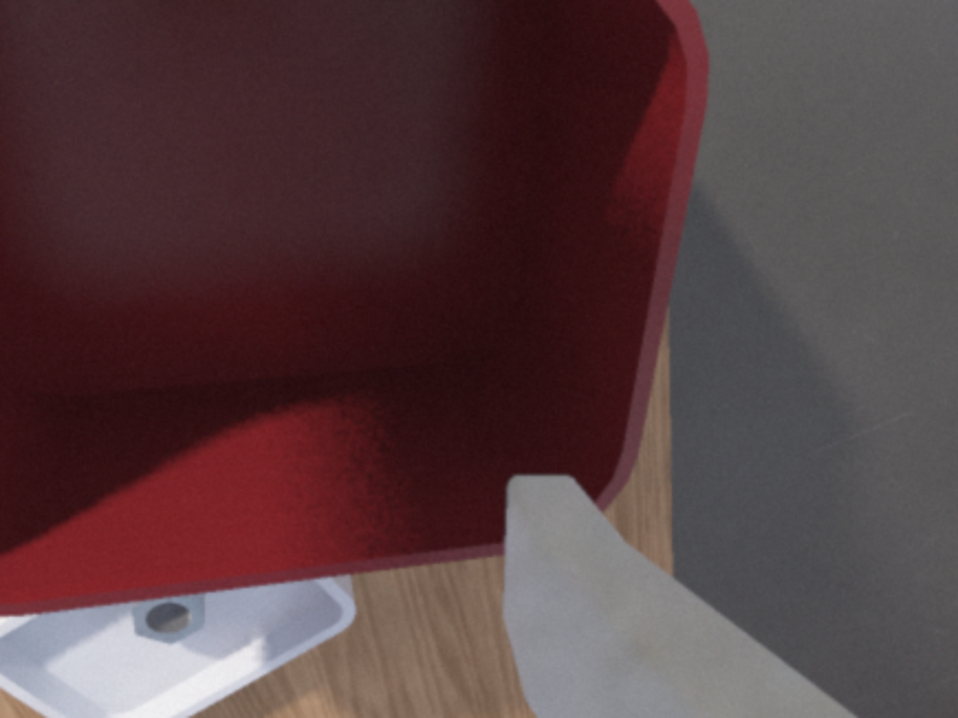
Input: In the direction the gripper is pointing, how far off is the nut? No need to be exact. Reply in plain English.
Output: Measured along the approach axis, the fingertips are short of the nut by 193 millimeters.
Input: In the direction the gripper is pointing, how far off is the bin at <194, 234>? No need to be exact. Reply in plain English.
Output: Measured along the approach axis, the fingertips are short of the bin at <194, 234> by 157 millimeters.
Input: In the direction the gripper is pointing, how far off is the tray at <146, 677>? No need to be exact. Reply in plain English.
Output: Measured along the approach axis, the fingertips are short of the tray at <146, 677> by 209 millimeters.
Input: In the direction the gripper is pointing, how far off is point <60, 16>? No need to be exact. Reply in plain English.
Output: Measured along the approach axis, the fingertips are short of point <60, 16> by 133 millimeters.
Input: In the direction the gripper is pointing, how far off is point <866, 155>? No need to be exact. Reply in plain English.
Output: Measured along the approach axis, the fingertips are short of point <866, 155> by 190 millimeters.
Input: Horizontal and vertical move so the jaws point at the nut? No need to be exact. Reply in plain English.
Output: To center the nut on the tool axis, the gripper moves 56 millimeters to the left and 138 millimeters down.
